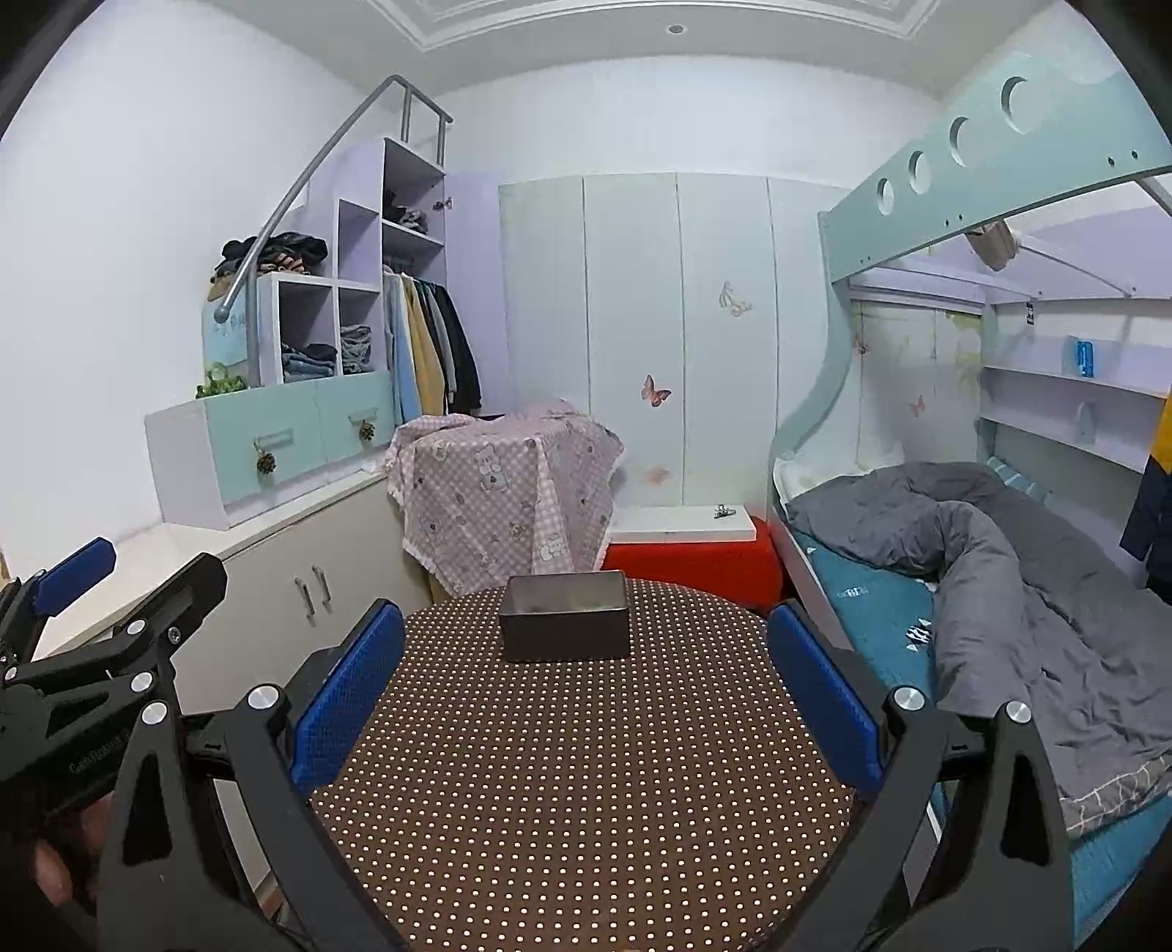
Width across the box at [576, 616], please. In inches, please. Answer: 5.4 in.
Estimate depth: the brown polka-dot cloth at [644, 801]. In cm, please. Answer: 28.6 cm.
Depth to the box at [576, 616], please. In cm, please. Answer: 46.5 cm.
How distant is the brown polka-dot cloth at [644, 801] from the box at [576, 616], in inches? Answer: 8.5 in.
